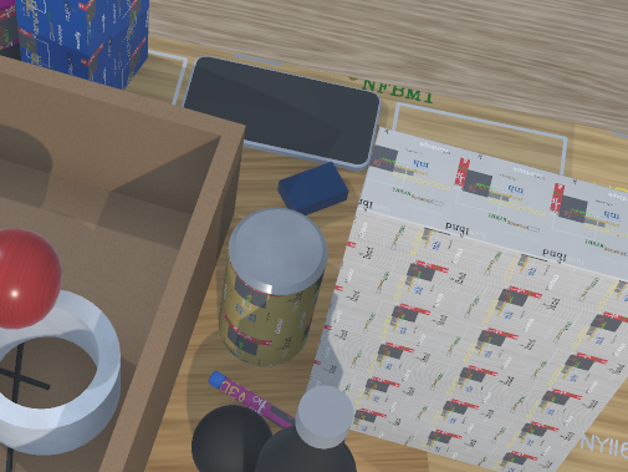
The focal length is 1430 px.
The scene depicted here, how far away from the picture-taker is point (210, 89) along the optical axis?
1135 mm

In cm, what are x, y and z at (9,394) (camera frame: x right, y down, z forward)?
(-21.5, 11.1, 99.3)

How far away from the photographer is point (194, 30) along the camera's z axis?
1.946 m

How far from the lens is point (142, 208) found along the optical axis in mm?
1080

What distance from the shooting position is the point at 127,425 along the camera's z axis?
34.20 inches

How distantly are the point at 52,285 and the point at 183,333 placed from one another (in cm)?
10.0

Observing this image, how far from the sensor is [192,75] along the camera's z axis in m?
1.140

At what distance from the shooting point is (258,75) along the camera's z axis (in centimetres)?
114.7

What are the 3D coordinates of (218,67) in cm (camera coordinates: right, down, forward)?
(-7.7, -13.5, 114.6)

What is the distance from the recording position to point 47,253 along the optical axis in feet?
3.050

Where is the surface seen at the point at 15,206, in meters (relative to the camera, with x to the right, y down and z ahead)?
(-0.226, -0.023, 1.068)

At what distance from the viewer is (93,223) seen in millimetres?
1069

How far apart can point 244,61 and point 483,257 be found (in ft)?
1.448

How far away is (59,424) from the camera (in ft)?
3.058
